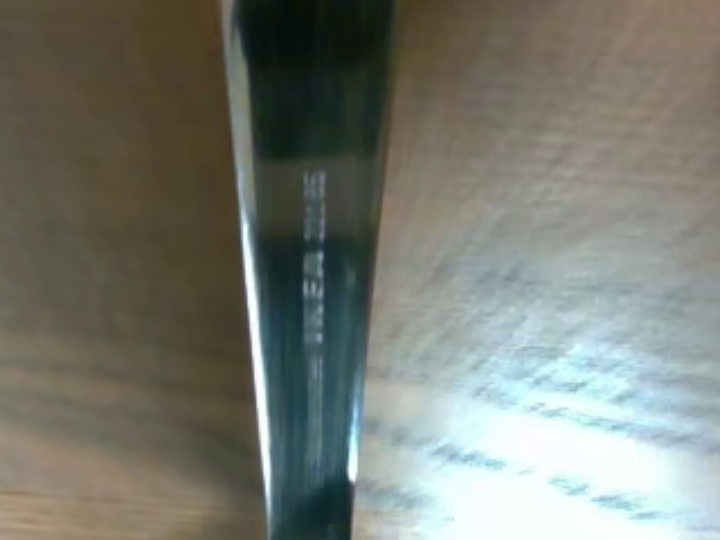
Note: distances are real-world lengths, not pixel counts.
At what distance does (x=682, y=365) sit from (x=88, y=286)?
80 mm

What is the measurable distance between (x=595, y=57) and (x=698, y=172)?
0.019 m

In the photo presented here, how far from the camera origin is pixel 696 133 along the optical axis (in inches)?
3.51

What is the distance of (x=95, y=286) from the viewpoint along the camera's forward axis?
0.307 ft

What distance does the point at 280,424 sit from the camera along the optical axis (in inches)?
3.82

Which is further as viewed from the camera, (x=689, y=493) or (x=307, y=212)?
(x=689, y=493)

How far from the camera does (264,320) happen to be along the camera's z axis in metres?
0.093

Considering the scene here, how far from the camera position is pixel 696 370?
0.333 ft

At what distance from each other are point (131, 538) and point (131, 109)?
6.7 cm

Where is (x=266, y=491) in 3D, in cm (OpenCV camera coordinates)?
(-1.4, 3.3, 10.7)

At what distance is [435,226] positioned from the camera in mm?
92

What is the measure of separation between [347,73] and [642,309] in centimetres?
4.9

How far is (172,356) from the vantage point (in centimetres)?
9.8

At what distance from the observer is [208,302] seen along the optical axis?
0.311 ft

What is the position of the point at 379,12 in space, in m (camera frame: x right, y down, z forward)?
(0.002, -0.027, 0.079)

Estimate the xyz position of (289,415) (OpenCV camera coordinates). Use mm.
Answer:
(-10, 19, 96)

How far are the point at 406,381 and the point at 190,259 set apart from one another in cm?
3.4

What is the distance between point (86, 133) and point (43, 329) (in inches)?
1.11

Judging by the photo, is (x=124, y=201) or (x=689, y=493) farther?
(x=689, y=493)

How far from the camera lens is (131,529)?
110 millimetres
